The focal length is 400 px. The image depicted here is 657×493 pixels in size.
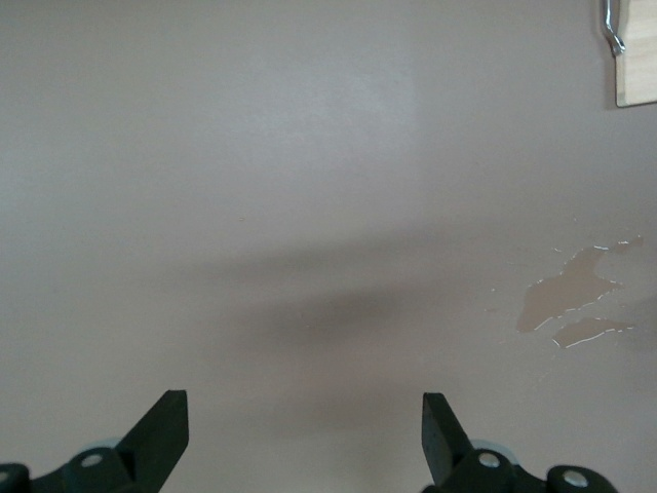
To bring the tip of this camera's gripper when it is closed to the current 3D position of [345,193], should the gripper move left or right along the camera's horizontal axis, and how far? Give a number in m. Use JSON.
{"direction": "right", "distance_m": 0.028}

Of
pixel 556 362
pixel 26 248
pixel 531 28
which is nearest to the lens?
pixel 531 28

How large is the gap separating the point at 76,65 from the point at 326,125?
0.31 metres

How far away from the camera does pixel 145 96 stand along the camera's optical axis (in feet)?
1.57

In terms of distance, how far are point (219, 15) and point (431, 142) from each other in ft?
0.96

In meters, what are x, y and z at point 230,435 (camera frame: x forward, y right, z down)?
(0.567, -0.145, 0.265)

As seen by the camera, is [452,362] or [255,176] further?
[452,362]

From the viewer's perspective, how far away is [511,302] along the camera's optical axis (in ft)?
1.77

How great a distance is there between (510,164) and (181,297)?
1.512 ft

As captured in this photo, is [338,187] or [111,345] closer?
[338,187]

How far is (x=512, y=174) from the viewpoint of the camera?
1.660 ft

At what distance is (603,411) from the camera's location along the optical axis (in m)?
0.57

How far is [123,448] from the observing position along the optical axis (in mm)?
114

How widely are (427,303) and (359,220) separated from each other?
0.479 ft

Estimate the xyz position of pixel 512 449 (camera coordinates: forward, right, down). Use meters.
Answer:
(0.582, 0.267, 0.292)

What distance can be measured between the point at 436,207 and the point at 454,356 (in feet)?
0.69

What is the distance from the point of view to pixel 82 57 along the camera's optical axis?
0.47m

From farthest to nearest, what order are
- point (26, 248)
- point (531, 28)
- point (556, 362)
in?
point (556, 362)
point (26, 248)
point (531, 28)

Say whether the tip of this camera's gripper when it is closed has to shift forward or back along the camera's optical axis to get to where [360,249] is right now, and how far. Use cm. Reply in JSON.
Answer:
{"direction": "forward", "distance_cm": 35.6}

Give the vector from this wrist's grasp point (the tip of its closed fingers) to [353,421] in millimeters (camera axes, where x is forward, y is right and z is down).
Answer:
(403, 42, 182)

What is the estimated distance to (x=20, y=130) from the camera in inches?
18.99

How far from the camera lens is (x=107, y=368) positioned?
54.3 centimetres

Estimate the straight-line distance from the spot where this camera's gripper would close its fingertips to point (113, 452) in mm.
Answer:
76

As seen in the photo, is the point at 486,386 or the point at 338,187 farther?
the point at 486,386

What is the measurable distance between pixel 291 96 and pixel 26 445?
608mm

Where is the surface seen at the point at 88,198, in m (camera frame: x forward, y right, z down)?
(0.500, -0.307, -0.066)

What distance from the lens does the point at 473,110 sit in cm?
49.0
